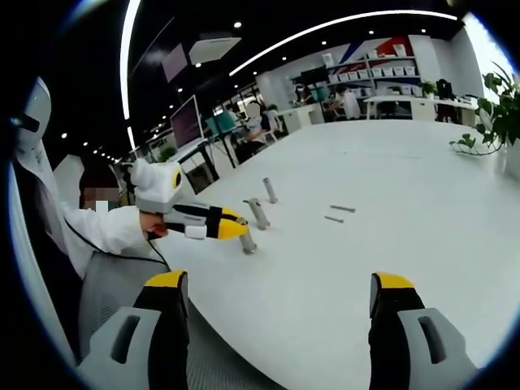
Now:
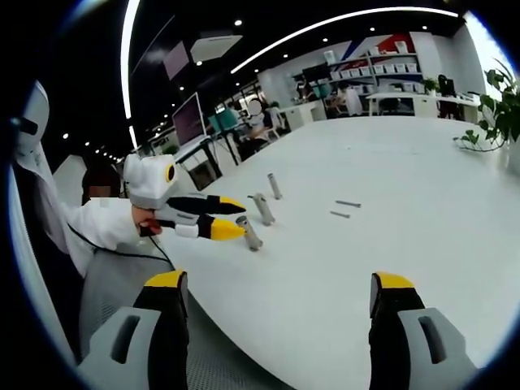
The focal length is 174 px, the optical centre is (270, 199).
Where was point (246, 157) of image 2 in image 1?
[243, 160]
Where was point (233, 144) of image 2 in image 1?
[230, 146]
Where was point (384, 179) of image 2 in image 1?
[380, 183]
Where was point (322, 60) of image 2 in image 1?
[320, 63]
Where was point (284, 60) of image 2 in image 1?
[283, 63]
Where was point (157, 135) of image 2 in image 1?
[155, 136]
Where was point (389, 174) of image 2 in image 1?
[385, 178]
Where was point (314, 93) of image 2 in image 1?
[311, 96]
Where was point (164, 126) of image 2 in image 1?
[162, 127]
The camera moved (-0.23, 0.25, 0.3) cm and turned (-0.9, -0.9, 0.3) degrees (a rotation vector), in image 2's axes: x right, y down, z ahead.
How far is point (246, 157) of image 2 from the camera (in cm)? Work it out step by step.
Same point in image 1: (243, 160)
Lens distortion: small
With the camera's turn undone = (243, 160) rotated by (0.9, 0.9, -0.3) degrees = (245, 157)
Disparity in x = 245 - 246 = -1 px, too small to triangulate
Depth: about 251.1 cm
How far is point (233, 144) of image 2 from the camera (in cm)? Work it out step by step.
Same point in image 1: (230, 146)
Lens distortion: small
With the camera's turn undone = (230, 146) rotated by (0.9, 0.9, -0.3) degrees = (232, 143)
Disparity in x = 232 - 233 = -1 px, too small to triangulate
Depth: about 233.5 cm
